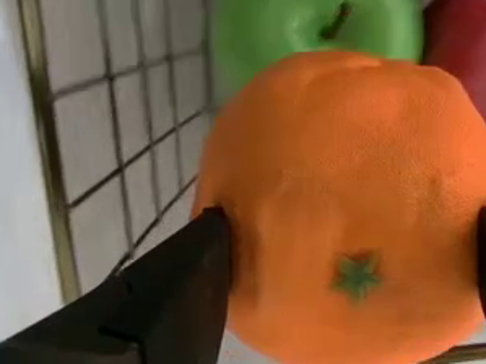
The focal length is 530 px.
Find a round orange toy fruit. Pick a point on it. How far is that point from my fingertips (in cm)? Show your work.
Where the fingertips would meet: pixel (366, 234), depth ≈ 10.9 cm
Round orange toy fruit: pixel (351, 234), depth ≈ 9.7 cm
Forward = object depth − fingertip depth = 9.7 − 10.9 = -1.2 cm
Right of the fingertips ≈ -0.4 cm
Down from the fingertips ≈ -0.2 cm
Straight-line distance = √(forward² + right² + down²) = √((-1.2)² + (-0.4)² + (-0.2)²) = 1.3 cm
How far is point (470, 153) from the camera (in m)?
0.100
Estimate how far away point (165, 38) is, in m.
0.244
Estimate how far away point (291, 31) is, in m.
0.182
